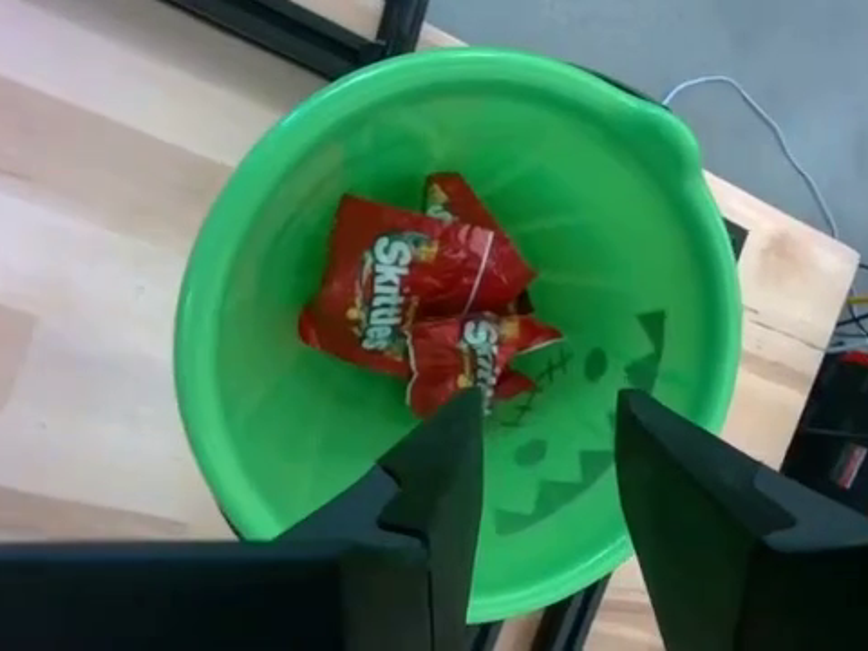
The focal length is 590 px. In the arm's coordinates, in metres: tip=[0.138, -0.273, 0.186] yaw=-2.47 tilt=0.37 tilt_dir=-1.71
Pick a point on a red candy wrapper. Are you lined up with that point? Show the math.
Red candy wrapper: at (415, 264)
Going straight down, the gripper lands at: (439, 330)
Offset right in the picture ≈ -0.009 m
Offset up in the picture ≈ 0.027 m
Picture right, in the arm's axes = (cos(yaw), sin(yaw)) = (cos(-2.47), sin(-2.47)) = (-0.783, -0.622)
Picture up, in the arm's axes = (-sin(yaw), cos(yaw)) = (0.622, -0.783)
Move = offset right × picture right + offset up × picture up = -0.009 × (-0.783, -0.622) + 0.027 × (0.622, -0.783) = (0.024, -0.016) m
Target = tip + move = (0.138, -0.273) + (0.024, -0.016) = (0.162, -0.289) m
Distance to move = √(0.024² + (-0.016)²) = 0.029 m
Lined up (within 0.02 m)? 0.029 ≥ 0.02, so no
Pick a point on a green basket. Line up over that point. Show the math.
Green basket: at (575, 156)
Going straight down, the gripper lands at: (439, 330)
Offset right in the picture ≈ 0.038 m
Offset up in the picture ≈ 0.064 m
Picture right, in the arm's axes = (cos(yaw), sin(yaw)) = (cos(-2.47), sin(-2.47)) = (-0.783, -0.622)
Picture up, in the arm's axes = (-sin(yaw), cos(yaw)) = (0.622, -0.783)
Move = offset right × picture right + offset up × picture up = 0.038 × (-0.783, -0.622) + 0.064 × (0.622, -0.783) = (0.010, -0.074) m
Target = tip + move = (0.138, -0.273) + (0.010, -0.074) = (0.148, -0.347) m
Distance to move = √(0.010² + (-0.074)²) = 0.075 m
Already lined up (within 0.02 m)? 0.075 ≥ 0.02, so no
